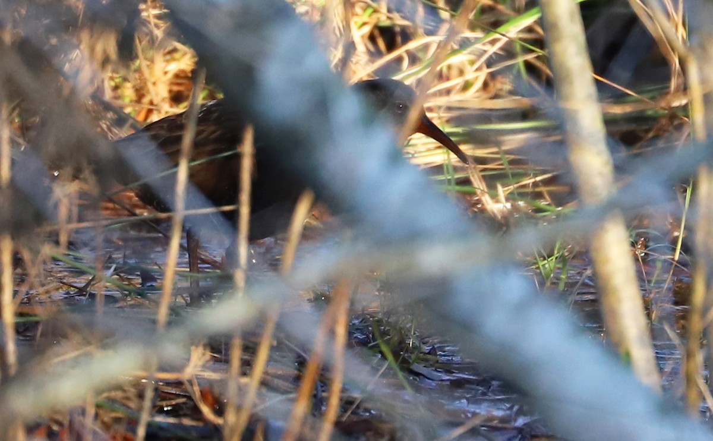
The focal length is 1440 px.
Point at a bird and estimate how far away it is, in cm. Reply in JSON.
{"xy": [225, 160], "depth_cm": 94.5}
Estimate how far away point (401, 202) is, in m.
0.536
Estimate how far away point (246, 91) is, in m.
0.566
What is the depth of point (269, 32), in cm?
55.6
